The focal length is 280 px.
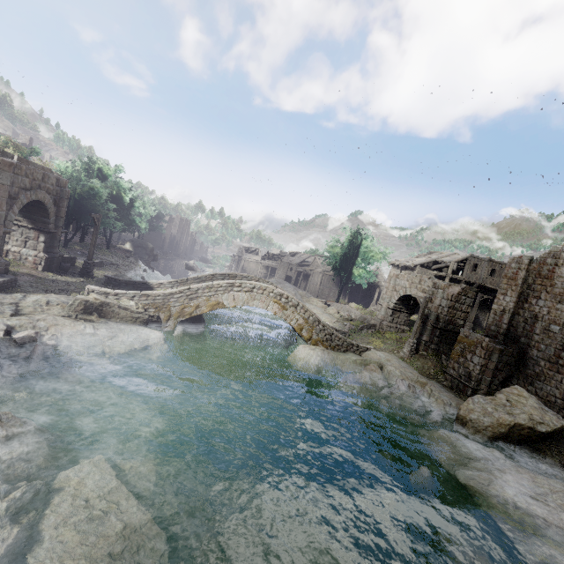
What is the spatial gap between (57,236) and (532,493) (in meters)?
27.5

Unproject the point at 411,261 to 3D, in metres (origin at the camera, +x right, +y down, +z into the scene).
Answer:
(17.30, -2.76, 37.53)

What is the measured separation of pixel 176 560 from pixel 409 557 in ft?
20.0

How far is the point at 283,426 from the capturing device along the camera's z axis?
12508 mm

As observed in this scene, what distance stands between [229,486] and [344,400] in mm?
8805

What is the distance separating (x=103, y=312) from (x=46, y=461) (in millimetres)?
9261

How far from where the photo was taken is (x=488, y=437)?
1286 centimetres

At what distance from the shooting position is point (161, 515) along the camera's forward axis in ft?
23.7

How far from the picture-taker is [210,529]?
23.6 ft

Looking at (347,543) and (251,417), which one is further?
(251,417)

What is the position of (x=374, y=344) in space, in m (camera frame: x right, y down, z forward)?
(8.14, 5.44, 24.69)

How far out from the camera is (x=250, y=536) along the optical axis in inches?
288

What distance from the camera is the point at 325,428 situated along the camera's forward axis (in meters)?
12.9

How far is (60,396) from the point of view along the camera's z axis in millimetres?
9844

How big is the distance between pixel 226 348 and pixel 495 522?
50.9ft

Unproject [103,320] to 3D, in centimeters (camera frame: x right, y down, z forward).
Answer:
(-939, 202, 1484)

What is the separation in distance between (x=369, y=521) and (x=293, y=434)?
4.25 meters

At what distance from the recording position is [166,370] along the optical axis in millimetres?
14180

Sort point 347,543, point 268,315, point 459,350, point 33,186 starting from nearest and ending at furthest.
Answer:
point 347,543 → point 33,186 → point 459,350 → point 268,315

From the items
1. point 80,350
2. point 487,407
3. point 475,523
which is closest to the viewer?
point 475,523

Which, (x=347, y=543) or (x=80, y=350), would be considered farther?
(x=80, y=350)

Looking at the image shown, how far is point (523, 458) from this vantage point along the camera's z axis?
12227 millimetres
